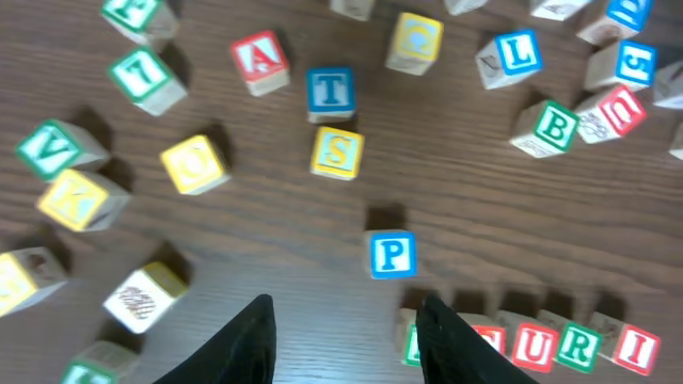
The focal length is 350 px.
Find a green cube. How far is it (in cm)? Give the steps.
Position in the image: (151, 85)
Edges: (128, 97), (166, 65)
Size in the image = √((166 - 128)² + (97 - 65)²) = 50 px
Physical size ≈ 3.1 cm
Distance from the camera = focal length × physical size / size in the image = 350 × 3.1 / 50 = 21.7 cm
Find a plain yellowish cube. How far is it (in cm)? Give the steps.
Position in the image: (83, 201)
Edges: (67, 226), (99, 175)
Size in the image = √((99 - 67)² + (226 - 175)²) = 60 px
Physical size ≈ 3.7 cm
Distance from the camera = focal length × physical size / size in the image = 350 × 3.7 / 60 = 21.6 cm
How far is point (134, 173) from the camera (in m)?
0.25
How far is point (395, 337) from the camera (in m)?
0.26
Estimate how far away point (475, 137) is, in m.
0.28
